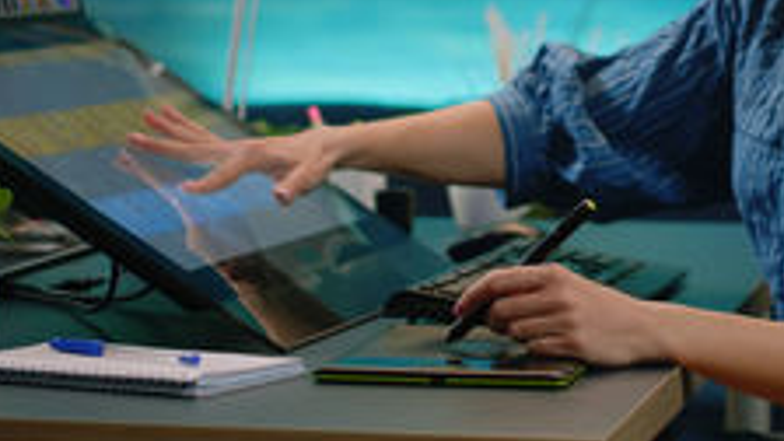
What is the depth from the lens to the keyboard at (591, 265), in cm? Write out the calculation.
Opposite edges: (381, 309), (687, 276)
Actual span across the line of sight ~ 26.7 cm
Span in the image = sqrt((687 - 381)**2 + (309 - 276)**2) = 308 px
Focal length ~ 1890 px
Depth = focal length * actual span / span in the image = 1890 * 26.7 / 308 = 163.8 cm
